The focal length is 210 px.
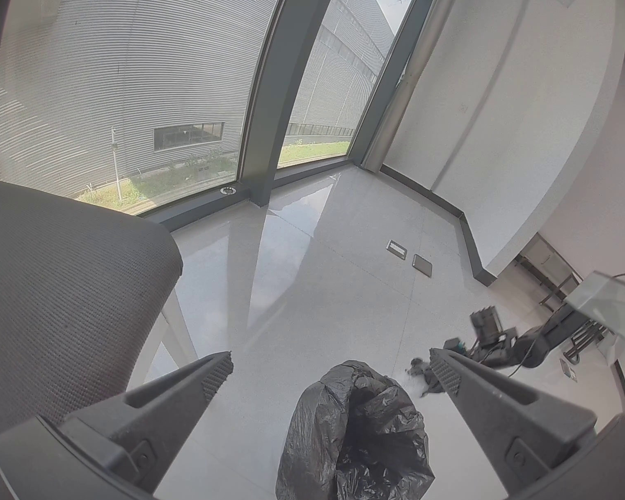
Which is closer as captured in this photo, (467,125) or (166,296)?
(166,296)

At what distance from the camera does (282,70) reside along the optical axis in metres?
0.641

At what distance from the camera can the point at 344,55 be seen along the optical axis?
1.031 meters

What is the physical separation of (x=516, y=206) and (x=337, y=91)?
1.441m

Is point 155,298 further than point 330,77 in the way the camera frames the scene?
No

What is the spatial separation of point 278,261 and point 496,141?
94.13 inches

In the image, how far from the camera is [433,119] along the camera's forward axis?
1786 mm

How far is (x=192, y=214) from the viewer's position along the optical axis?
29.62 inches

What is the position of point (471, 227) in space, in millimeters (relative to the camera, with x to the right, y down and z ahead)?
(1456, -207, 1643)

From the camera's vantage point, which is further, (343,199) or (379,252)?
(343,199)

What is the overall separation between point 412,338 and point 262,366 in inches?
20.71

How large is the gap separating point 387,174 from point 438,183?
1.926ft

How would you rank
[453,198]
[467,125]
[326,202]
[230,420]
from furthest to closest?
[453,198] > [467,125] > [326,202] > [230,420]

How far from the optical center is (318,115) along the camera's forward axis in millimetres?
1248

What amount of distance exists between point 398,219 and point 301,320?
1.111 metres

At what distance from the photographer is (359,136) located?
1977 millimetres

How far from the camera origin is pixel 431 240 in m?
1.363

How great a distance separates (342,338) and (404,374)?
0.765 ft

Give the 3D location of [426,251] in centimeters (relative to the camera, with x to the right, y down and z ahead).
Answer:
(70.3, 0.9, 121.3)

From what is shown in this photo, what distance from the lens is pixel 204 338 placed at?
1.602 ft

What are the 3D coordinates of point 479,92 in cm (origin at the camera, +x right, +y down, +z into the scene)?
(162.7, -156.7, 141.3)

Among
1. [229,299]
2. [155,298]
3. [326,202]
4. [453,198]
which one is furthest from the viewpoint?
[453,198]

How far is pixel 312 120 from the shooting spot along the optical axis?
122.5 cm
